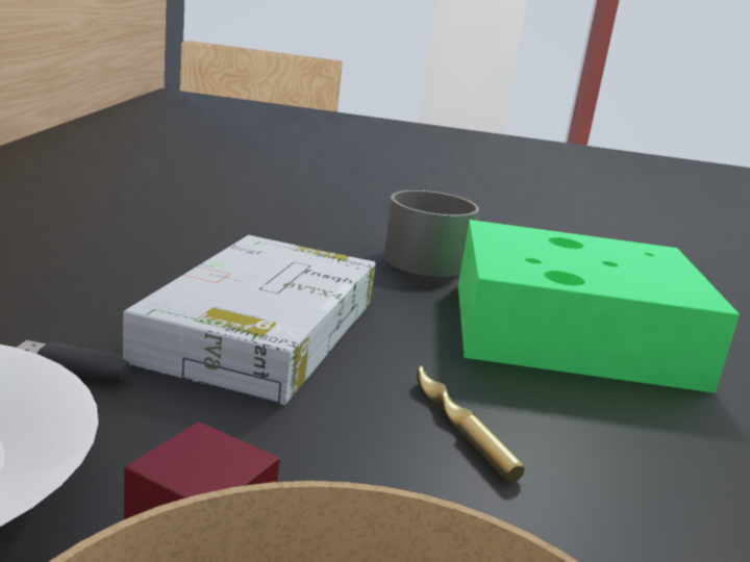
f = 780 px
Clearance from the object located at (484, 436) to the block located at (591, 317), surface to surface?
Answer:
4 centimeters.
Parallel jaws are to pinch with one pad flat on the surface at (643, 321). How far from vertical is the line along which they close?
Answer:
90 deg.
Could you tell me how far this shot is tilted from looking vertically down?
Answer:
69 deg.
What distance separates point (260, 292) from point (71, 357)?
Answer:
9 centimeters.
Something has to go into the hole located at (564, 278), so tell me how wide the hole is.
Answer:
2 centimeters.
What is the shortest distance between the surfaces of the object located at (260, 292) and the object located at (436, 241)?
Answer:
7 centimeters.
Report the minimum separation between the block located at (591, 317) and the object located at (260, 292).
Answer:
5 centimeters.
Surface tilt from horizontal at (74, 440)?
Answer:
27 deg.
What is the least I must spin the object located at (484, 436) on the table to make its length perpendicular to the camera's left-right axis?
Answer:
27 deg.
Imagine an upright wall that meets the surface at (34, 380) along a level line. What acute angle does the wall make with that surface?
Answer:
63 deg.
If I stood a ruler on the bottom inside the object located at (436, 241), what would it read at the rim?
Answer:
4 centimeters.
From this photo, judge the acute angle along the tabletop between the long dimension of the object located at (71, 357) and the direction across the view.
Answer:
9 deg.
